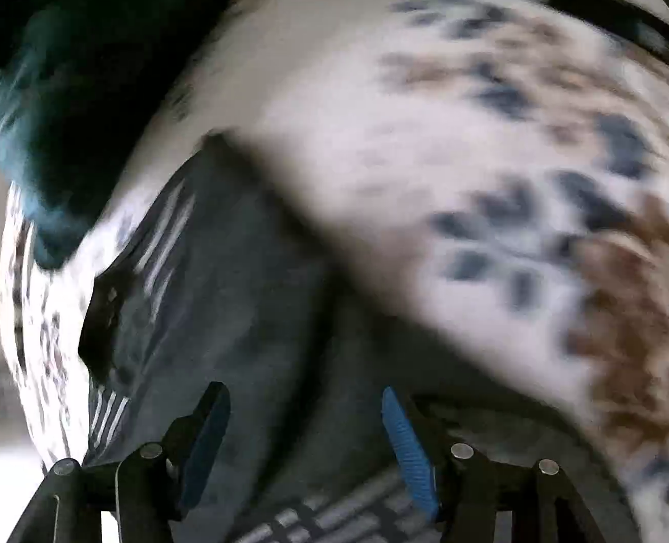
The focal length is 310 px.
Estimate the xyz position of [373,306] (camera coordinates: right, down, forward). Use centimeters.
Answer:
(2.2, 1.9, 17.5)

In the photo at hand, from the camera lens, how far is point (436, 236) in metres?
0.167

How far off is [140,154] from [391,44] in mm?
281

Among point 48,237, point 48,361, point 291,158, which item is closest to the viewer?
point 291,158

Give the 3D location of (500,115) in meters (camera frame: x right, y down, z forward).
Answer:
(0.102, -0.096, 0.156)

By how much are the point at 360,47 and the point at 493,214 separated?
0.514ft

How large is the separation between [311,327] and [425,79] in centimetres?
17.4

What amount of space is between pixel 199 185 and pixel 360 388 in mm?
177

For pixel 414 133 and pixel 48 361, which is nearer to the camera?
pixel 414 133

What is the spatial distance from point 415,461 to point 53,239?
0.482 metres

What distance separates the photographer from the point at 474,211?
160 mm

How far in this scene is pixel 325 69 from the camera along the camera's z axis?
20.5 cm

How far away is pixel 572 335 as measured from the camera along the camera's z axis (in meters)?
0.130

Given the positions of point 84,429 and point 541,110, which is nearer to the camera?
point 541,110

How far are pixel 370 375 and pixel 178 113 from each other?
0.305 m

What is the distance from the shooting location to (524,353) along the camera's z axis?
0.459 ft

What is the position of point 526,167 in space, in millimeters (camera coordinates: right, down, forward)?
(110, -62, 150)

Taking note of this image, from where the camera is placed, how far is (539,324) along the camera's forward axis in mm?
139

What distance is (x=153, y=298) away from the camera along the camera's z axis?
223 millimetres

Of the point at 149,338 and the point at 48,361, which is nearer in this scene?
the point at 149,338

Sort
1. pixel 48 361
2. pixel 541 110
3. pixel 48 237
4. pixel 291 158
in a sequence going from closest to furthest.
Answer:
1. pixel 541 110
2. pixel 291 158
3. pixel 48 237
4. pixel 48 361

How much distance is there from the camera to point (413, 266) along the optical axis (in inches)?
6.71

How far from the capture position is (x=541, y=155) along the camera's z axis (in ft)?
0.479
